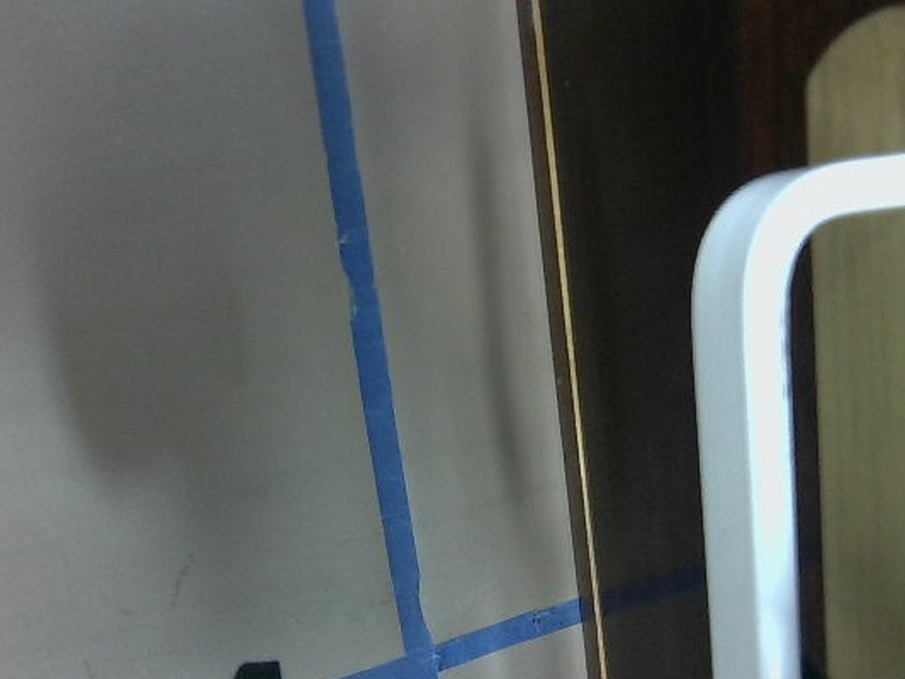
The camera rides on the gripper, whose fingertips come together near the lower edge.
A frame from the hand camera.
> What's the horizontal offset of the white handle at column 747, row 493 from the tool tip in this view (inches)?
1.4 inches to the right.
